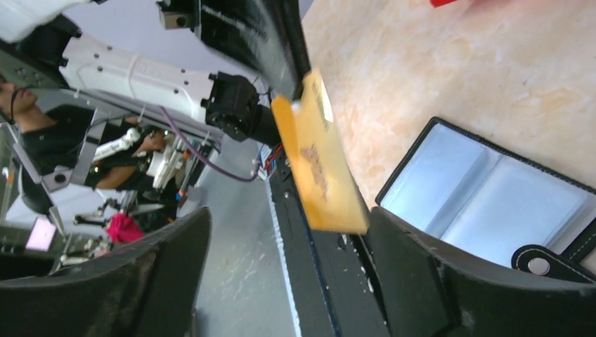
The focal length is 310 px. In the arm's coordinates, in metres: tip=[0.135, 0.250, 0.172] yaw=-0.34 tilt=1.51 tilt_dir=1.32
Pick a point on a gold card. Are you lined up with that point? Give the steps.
Gold card: pixel (329, 194)
Where the gripper would land if lowered straight down: (341, 229)
Offset right in the picture ≈ 0.004 m
Offset up in the picture ≈ 0.015 m
Picture right, in the arm's axes = (cos(yaw), sin(yaw)) = (cos(-0.34), sin(-0.34)) = (0.943, -0.333)
Picture up, in the arm's axes = (-sin(yaw), cos(yaw)) = (0.333, 0.943)
Move = offset right × picture right + offset up × picture up = 0.004 × (0.943, -0.333) + 0.015 × (0.333, 0.943) = (0.009, 0.013) m
Goal = tip + move = (0.135, 0.250) + (0.009, 0.013) = (0.144, 0.263) m
Length of the move = √(0.009² + 0.013²) = 0.016 m
Lined up (within 0.02 m)? 0.016 < 0.02, so yes
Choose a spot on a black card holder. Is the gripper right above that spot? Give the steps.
Black card holder: pixel (535, 260)
Where the gripper would land if lowered straight down: (341, 229)
Offset right in the picture ≈ 0.057 m
Offset up in the picture ≈ -0.015 m
Picture right, in the arm's axes = (cos(yaw), sin(yaw)) = (cos(-0.34), sin(-0.34)) = (0.943, -0.333)
Picture up, in the arm's axes = (-sin(yaw), cos(yaw)) = (0.333, 0.943)
Move = offset right × picture right + offset up × picture up = 0.057 × (0.943, -0.333) + (-0.015) × (0.333, 0.943) = (0.049, -0.033) m
Goal = tip + move = (0.135, 0.250) + (0.049, -0.033) = (0.184, 0.217) m
Length of the move = √(0.049² + (-0.033)²) = 0.059 m
Lined up (within 0.02 m)? 0.059 ≥ 0.02, so no
